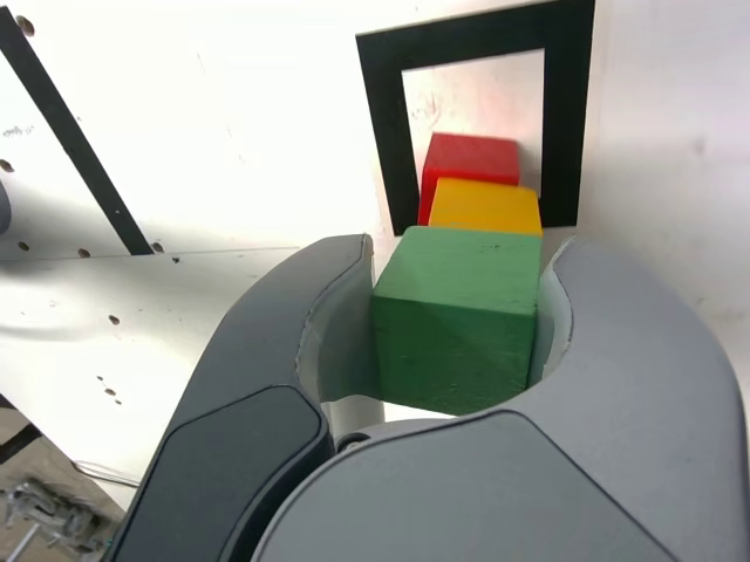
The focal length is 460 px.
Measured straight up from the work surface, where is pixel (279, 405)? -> Roughly 180 millimeters
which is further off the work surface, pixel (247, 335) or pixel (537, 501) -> Pixel (537, 501)
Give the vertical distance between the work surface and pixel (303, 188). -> Roughly 0 millimeters
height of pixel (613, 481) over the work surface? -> Roughly 188 millimeters
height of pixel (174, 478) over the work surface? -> Roughly 194 millimeters
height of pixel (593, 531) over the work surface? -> Roughly 195 millimeters
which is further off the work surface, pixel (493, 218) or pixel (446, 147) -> Pixel (493, 218)
